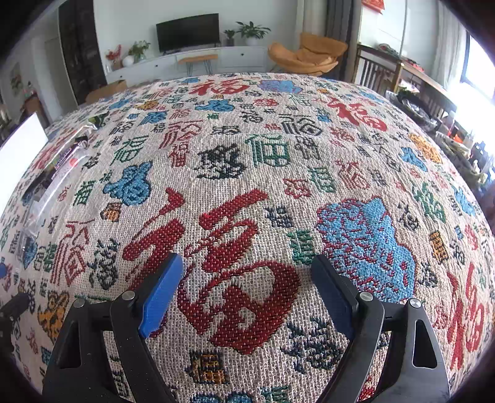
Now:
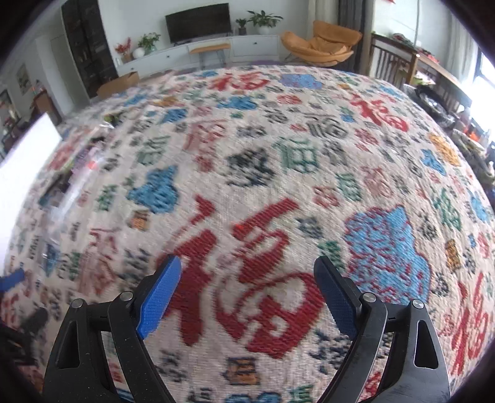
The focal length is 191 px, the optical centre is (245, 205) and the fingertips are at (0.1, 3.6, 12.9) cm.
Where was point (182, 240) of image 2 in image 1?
[152, 230]
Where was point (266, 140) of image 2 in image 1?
[239, 137]
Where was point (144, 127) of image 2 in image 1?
[126, 128]
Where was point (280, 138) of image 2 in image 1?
[253, 135]
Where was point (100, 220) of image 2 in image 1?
[77, 213]
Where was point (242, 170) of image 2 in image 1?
[214, 165]
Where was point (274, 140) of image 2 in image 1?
[247, 137]
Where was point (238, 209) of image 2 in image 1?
[207, 200]
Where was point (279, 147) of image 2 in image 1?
[251, 142]
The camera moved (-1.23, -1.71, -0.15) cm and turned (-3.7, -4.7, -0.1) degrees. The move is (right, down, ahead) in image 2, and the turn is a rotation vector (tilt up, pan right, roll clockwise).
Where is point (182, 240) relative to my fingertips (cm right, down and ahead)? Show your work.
In image 1: (152, 230)
Lens distortion: small
Corrected for the turn = (152, 230) rotated by (3.7, 4.7, 0.1) degrees = (171, 217)
Shift in y = 217 − 240 = -23 px
Pixels from centre = 217 − 205 = 12 px
Depth = (focal length × move down − pixels from centre × move ahead) ÷ shift = (191 × (-1.71) − 12 × (-0.15)) ÷ (-23) = (-326.61 − (-1.8)) ÷ (-23) = -324.81 ÷ (-23) = 14.1 cm
Right of the camera ≈ -4.8 cm
Down from the camera ≈ 2.7 cm
From the fingertips = (right, down, depth) − fingertips = (-4.8, 2.7, 14.1) − (0.1, 3.6, 12.9) = (-4.9, -0.9, 1.2) cm
Is that point where the fingertips would close? maybe
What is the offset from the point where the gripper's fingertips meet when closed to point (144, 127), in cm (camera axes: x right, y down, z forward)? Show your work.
In image 1: (126, 128)
Lens distortion: too large to triangulate
Depth ≈ 24.6 cm
Right of the camera ≈ -15.3 cm
Down from the camera ≈ -11.9 cm
From the fingertips = (right, down, depth) − fingertips = (-15.3, -11.9, 24.6) − (0.1, 3.6, 12.9) = (-15.4, -15.5, 11.7) cm
Is that point where the fingertips would close? no
